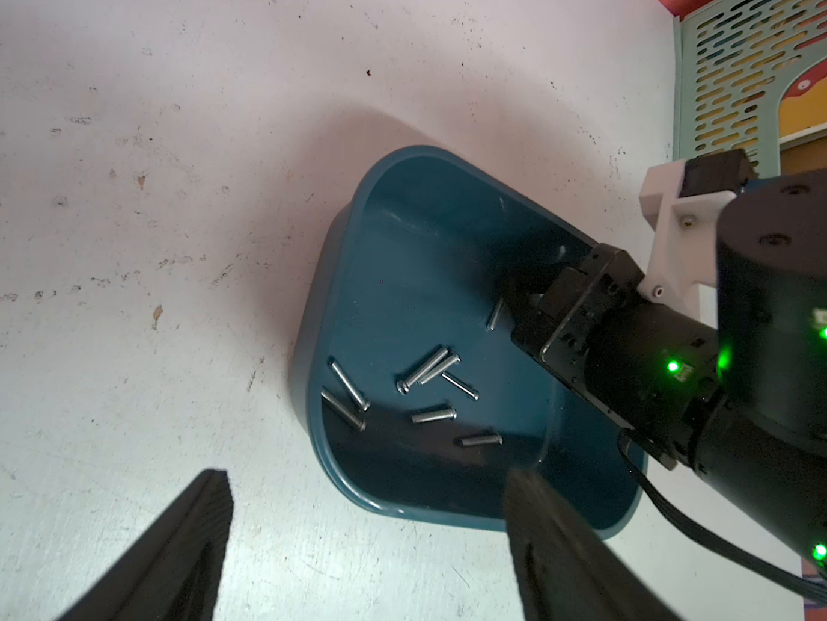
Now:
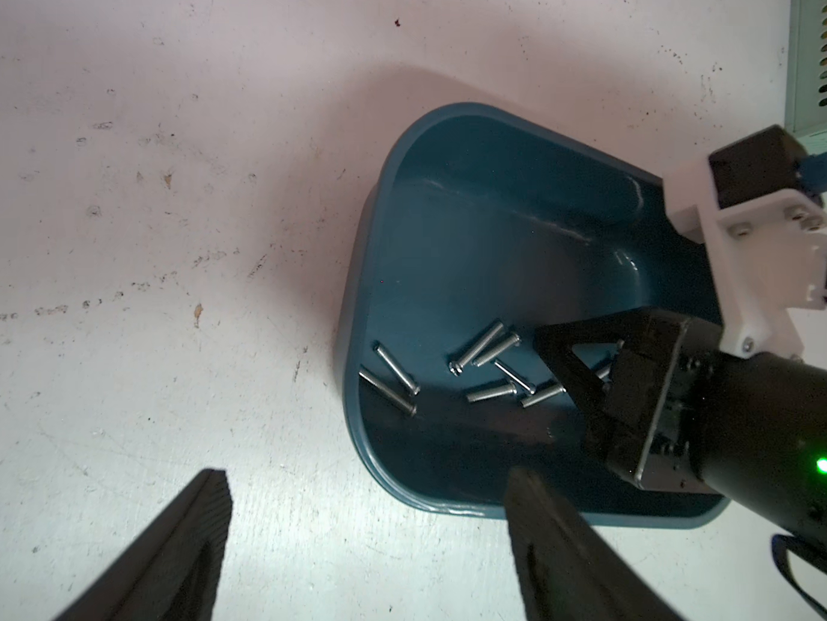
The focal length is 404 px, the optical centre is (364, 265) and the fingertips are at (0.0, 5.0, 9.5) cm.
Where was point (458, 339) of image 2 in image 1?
[406, 361]
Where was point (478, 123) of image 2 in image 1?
[438, 164]
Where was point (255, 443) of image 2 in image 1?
[202, 452]
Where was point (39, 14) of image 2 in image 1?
[29, 6]
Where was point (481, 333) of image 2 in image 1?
[427, 355]
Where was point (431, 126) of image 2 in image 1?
[400, 161]
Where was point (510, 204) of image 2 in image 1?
[455, 242]
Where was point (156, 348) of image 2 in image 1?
[109, 346]
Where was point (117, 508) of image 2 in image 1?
[44, 518]
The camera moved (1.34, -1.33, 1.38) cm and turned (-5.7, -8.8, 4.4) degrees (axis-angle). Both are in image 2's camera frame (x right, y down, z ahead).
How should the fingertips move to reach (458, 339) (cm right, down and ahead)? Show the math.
In image 1: (406, 361)
Lens distortion: small, but non-square pixels can throw off triangulation
Depth: about 24.2 cm
Right of the camera: about 5.6 cm
Down from the camera: about 4.2 cm
Offset = (right, down, depth) - fingertips = (5.6, 4.2, 24.2) - (0.0, 5.0, 9.5) = (5.6, -0.8, 14.7) cm
Would the fingertips close on that exact spot? no
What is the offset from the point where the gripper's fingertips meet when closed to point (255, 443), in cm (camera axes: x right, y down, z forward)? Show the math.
In image 1: (202, 452)
Lens distortion: small
Corrected for the turn = (202, 452) rotated by (5.7, 8.8, -4.4) degrees = (287, 407)
Disparity in y = 407 - 443 = -36 px
Pixels from centre = 407 - 265 = 142 px
Depth = (focal length * move down - pixels from centre * move ahead) / disparity = (404 * (-1.33) - 142 * 1.38) / (-36) = (-537.32 - 195.96) / (-36) = -733.28 / (-36) = 20.4 cm
Right of the camera: about -5.5 cm
Down from the camera: about 8.4 cm
Offset = (right, down, depth) - fingertips = (-5.5, 8.4, 20.4) - (0.0, 5.0, 9.5) = (-5.5, 3.4, 10.9) cm
Would the fingertips close on that exact spot? no
